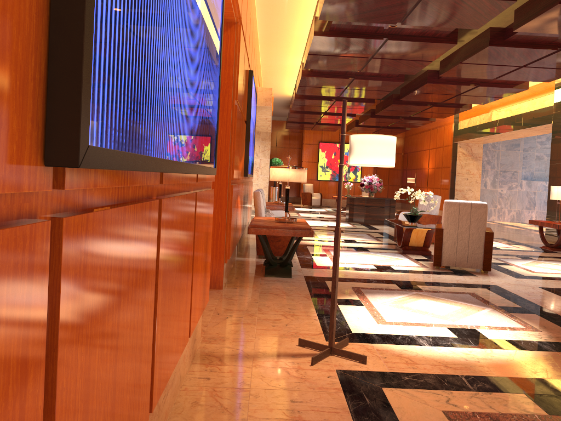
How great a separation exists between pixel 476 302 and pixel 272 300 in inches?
81.3

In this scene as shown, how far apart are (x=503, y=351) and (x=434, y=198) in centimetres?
641

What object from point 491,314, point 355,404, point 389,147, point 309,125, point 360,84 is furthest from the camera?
point 309,125

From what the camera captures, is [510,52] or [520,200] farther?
[520,200]

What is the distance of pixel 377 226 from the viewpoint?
12785 millimetres

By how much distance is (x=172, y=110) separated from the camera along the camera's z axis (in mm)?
1527

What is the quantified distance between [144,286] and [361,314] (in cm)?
299

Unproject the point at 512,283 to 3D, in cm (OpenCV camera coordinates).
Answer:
(284, 113, 595)

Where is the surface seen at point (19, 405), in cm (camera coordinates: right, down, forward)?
(-40, 33, 75)

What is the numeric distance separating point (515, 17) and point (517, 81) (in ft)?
12.8

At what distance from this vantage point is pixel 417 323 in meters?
3.99

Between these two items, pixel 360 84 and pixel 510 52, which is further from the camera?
pixel 360 84

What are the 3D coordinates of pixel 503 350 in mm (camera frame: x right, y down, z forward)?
(1577, 1126, 3429)

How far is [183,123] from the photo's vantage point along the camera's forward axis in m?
1.71

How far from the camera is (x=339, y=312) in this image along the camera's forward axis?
4.21 m

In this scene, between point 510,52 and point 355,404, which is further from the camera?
point 510,52

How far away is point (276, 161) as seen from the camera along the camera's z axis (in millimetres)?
19215

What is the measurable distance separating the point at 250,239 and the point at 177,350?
671 cm

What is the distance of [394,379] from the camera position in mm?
2826

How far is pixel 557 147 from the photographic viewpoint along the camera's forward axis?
435 inches

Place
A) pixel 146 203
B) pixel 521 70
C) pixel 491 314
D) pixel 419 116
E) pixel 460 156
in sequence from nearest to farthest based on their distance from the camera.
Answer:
pixel 146 203, pixel 491 314, pixel 521 70, pixel 419 116, pixel 460 156

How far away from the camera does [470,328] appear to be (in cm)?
393

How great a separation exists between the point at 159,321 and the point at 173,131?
69 centimetres
